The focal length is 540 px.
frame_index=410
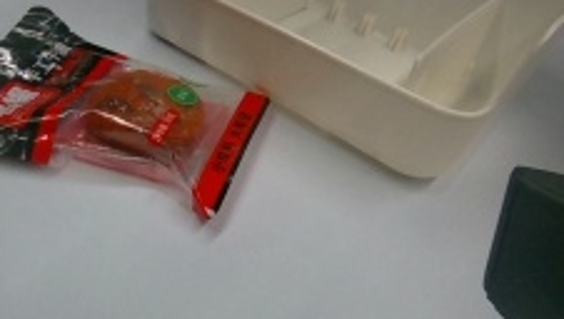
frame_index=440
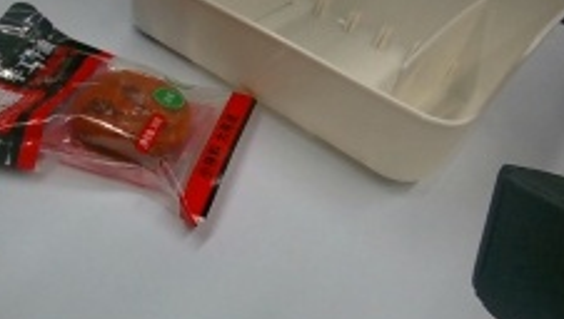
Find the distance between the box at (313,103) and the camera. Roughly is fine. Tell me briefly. The box at (313,103) sits about 30 cm away.
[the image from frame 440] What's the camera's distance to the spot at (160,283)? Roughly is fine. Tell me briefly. 22 cm from the camera.
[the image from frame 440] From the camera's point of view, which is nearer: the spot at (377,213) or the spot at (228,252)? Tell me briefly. the spot at (228,252)
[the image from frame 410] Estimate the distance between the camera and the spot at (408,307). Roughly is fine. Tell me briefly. It's about 24 cm away.
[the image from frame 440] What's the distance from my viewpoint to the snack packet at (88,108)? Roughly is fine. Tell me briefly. Approximately 26 cm.
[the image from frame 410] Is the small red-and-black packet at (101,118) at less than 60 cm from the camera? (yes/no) yes
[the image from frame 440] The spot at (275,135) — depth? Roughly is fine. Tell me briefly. Approximately 32 cm.
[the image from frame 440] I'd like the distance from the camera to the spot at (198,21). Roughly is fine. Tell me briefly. 32 cm or so.
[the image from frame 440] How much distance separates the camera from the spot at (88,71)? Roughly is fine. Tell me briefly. 29 cm, roughly.
